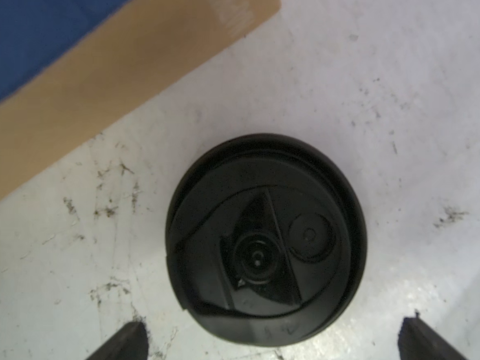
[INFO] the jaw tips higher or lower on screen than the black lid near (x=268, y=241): lower
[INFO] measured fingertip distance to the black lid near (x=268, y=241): 3 cm
